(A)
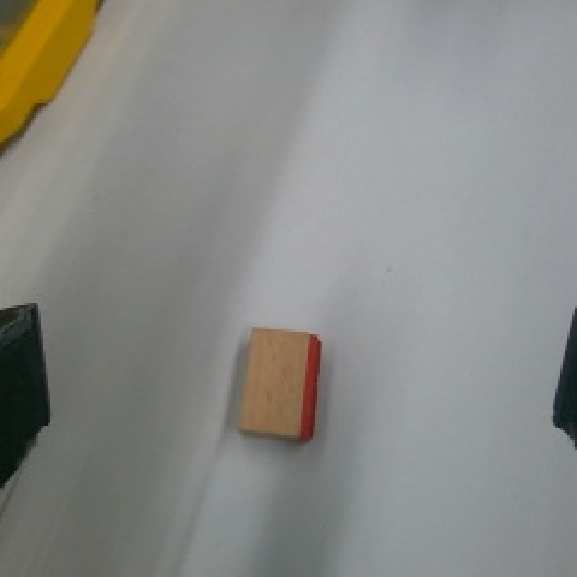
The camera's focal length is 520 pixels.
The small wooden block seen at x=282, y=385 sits 177 millimeters from the camera.
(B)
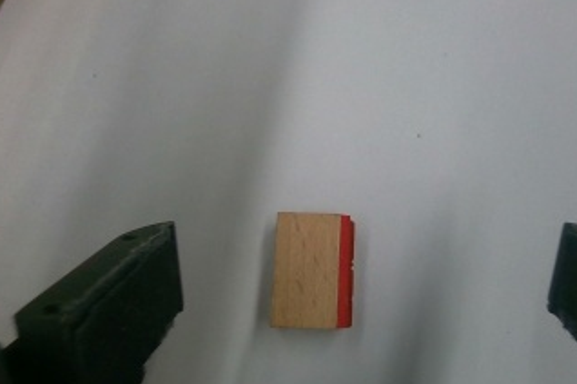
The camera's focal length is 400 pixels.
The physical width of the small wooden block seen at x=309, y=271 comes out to 26 millimeters.
